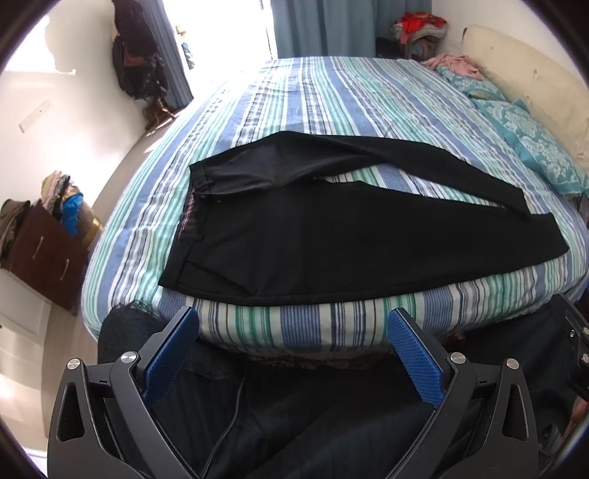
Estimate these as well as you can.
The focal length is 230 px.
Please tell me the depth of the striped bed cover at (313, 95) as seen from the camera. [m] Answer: 0.750
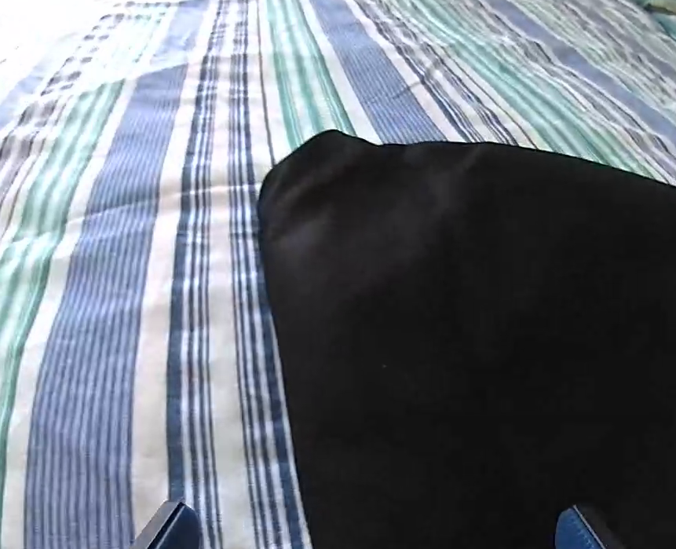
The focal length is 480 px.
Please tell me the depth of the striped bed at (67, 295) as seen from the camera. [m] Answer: 0.237
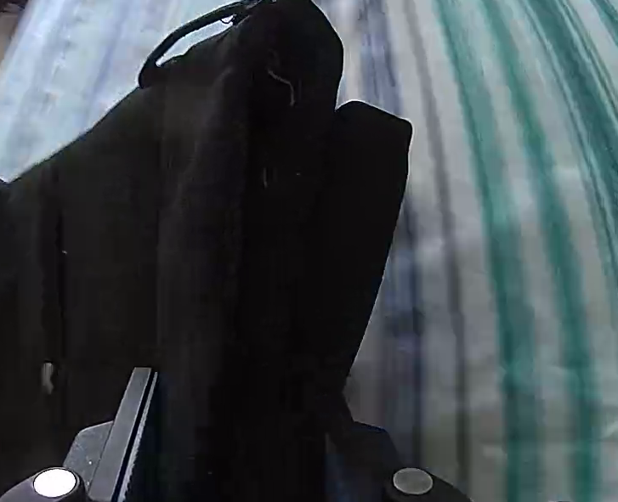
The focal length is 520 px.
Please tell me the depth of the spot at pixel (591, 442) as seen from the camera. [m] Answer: 0.121
